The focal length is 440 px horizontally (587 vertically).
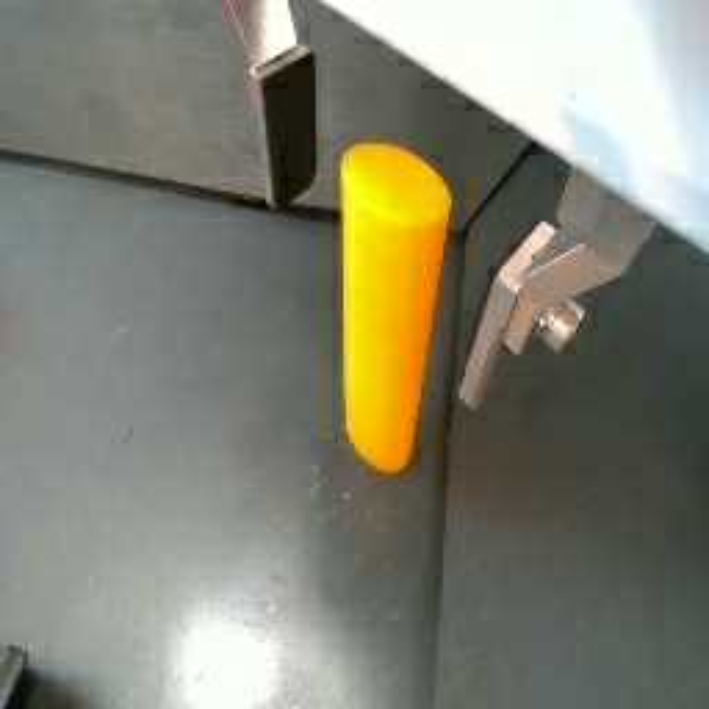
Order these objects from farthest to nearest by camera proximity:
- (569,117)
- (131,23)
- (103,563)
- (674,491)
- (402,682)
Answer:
(131,23) → (103,563) → (402,682) → (674,491) → (569,117)

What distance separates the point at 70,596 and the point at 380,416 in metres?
0.129

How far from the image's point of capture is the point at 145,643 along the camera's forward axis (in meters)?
0.156

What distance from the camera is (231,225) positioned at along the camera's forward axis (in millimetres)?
271

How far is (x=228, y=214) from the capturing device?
10.87 inches

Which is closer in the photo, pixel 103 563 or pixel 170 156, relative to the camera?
pixel 103 563

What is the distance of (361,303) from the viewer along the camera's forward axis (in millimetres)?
133

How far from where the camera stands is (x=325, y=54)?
252 millimetres

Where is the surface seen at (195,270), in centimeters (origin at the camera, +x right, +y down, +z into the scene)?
(-8.8, -3.8, 25.2)

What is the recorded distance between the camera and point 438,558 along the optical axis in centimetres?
17.0

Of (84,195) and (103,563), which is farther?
(84,195)

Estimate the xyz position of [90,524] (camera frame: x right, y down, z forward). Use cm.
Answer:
(-10.6, 5.2, 17.8)

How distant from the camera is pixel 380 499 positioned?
18.2 centimetres

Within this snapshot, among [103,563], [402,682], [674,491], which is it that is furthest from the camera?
[103,563]

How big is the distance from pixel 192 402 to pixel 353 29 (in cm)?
18.0

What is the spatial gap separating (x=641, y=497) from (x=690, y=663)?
0.105 ft

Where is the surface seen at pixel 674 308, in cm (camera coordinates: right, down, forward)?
(10.5, -1.2, 13.7)

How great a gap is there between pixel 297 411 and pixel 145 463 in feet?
0.228

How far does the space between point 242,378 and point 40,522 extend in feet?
0.311

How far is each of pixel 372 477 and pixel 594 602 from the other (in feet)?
0.298

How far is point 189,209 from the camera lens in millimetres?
279

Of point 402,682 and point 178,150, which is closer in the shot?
point 402,682

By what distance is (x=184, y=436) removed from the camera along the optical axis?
19.8 cm
